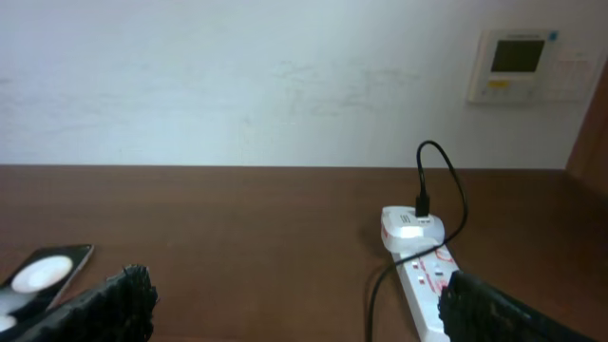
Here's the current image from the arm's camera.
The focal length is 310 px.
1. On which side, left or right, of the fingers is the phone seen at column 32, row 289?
Left for the phone seen at column 32, row 289.
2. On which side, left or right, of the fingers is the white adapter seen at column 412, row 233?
Right for the white adapter seen at column 412, row 233.
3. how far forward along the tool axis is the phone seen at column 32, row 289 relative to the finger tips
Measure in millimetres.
It's 176 millimetres.
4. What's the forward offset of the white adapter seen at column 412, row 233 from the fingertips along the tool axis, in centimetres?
Close to 22.0 centimetres.
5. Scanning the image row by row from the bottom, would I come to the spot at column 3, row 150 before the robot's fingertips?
No.
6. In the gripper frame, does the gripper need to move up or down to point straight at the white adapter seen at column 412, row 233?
Move down.
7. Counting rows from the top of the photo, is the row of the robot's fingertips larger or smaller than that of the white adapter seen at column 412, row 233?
The row number is larger for the robot's fingertips.
